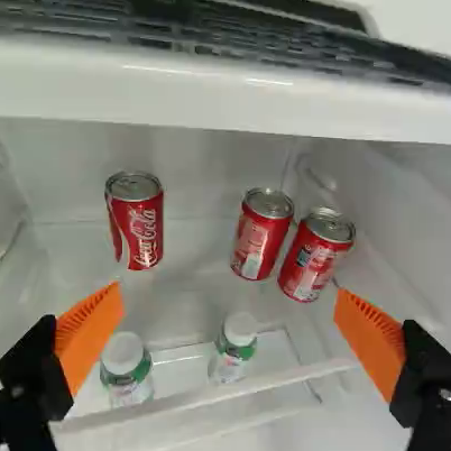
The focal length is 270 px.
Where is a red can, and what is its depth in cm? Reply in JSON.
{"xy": [134, 221], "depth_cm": 27.2}
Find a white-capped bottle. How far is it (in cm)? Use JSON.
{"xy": [126, 367], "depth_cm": 27.1}
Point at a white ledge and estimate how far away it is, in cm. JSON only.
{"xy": [200, 88], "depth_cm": 6.9}
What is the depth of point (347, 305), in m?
0.17
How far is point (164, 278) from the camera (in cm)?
44.4
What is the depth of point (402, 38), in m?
0.07
